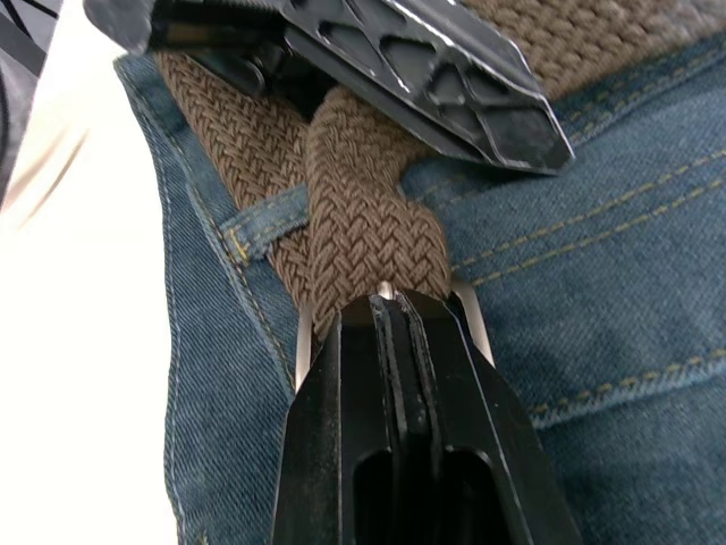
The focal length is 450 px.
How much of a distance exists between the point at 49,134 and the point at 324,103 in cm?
21.1

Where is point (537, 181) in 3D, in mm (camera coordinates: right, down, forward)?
(42, -21, 106)

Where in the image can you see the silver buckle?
(471, 324)

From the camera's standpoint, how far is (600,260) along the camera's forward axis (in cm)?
9.3

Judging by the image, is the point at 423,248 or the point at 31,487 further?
the point at 31,487

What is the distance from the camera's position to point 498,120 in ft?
0.326

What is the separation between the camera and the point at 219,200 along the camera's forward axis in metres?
0.141

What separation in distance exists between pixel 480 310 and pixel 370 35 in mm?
65

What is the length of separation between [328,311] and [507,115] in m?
0.059

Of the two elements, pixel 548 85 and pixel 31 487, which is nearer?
pixel 548 85

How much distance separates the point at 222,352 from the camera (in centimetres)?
12.0

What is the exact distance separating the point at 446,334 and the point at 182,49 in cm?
8.3

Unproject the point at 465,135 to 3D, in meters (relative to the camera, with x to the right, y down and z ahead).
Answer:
(0.023, -0.030, 0.100)

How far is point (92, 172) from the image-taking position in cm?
21.7

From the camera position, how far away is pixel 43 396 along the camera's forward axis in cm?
17.0

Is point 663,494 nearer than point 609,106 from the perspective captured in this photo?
Yes

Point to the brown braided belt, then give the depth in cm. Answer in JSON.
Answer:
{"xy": [363, 239], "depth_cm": 9.8}

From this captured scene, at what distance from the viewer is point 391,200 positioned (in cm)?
10.3

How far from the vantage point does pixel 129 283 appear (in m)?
0.175
